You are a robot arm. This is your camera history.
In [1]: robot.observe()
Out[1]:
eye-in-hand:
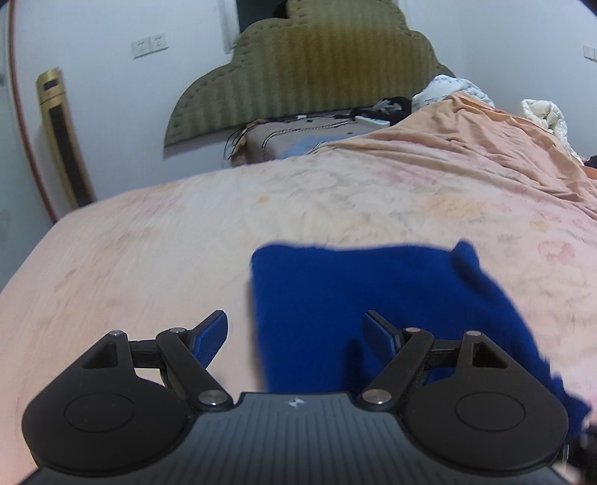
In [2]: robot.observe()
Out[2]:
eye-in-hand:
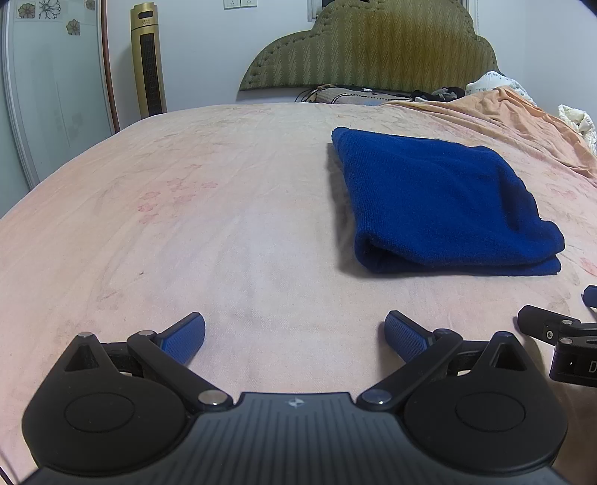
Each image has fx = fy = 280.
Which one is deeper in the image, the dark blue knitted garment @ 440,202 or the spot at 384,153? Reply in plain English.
Given the spot at 384,153 and the dark blue knitted garment @ 440,202, the farther one from the lens is the spot at 384,153.
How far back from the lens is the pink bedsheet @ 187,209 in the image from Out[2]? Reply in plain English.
The camera is separated from the pink bedsheet @ 187,209 in the image from Out[2] by 232 millimetres.
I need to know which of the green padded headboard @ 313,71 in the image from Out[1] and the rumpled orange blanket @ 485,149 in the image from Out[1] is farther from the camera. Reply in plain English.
Of the green padded headboard @ 313,71 in the image from Out[1] and the rumpled orange blanket @ 485,149 in the image from Out[1], the one with the larger depth is the green padded headboard.
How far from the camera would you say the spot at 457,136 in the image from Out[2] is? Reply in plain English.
In camera coordinates, the spot at 457,136 in the image from Out[2] has a depth of 424 millimetres.
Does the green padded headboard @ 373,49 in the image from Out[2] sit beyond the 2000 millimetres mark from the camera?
no
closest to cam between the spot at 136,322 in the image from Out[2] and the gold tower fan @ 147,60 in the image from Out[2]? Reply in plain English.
Between the spot at 136,322 in the image from Out[2] and the gold tower fan @ 147,60 in the image from Out[2], the one closer to the camera is the spot at 136,322 in the image from Out[2].
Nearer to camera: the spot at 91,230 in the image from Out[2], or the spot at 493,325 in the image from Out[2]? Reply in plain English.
Looking at the spot at 91,230 in the image from Out[2] and the spot at 493,325 in the image from Out[2], the camera sits closer to the spot at 493,325 in the image from Out[2].
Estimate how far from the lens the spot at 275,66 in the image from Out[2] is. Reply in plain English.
Seen from the camera, the spot at 275,66 in the image from Out[2] lies at a depth of 1230 millimetres.
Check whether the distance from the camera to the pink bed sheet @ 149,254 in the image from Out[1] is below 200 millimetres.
no
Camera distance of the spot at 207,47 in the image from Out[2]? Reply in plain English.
Along the camera's viewing axis, the spot at 207,47 in the image from Out[2] is 1096 millimetres out.
